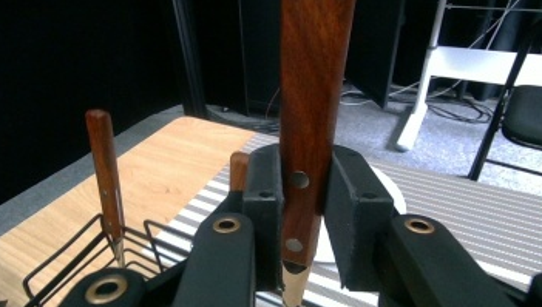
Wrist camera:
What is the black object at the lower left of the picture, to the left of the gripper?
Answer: A black wire rack
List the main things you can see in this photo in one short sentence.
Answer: There are wooden handles, a black gripper, a wire rack, a white plate, a striped mat, a wooden table, cables and part of a black chair.
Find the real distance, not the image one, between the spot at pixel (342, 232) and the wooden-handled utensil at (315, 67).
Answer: ~4.1 centimeters
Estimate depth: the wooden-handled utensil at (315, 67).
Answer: Maybe 7.8 centimeters.
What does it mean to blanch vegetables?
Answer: Boil briefly, then cool in ice water
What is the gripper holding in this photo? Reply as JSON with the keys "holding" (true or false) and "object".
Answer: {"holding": true, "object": "wooden handle"}
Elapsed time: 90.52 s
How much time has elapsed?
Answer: 90.52 s
